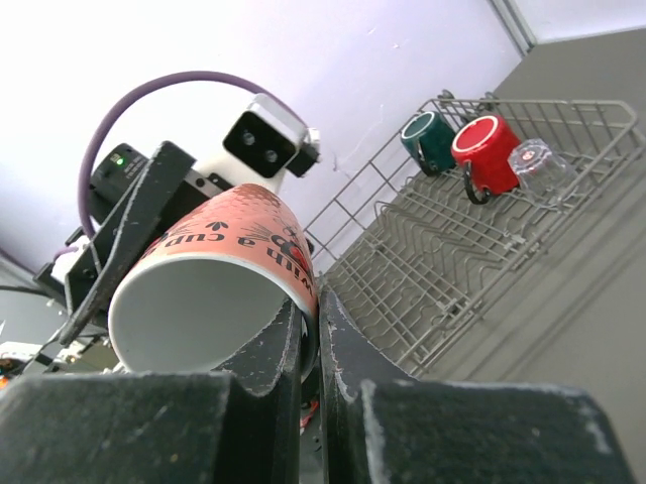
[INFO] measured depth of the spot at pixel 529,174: 488 mm
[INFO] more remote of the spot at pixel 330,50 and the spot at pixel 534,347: the spot at pixel 330,50
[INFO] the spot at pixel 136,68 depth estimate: 672 mm
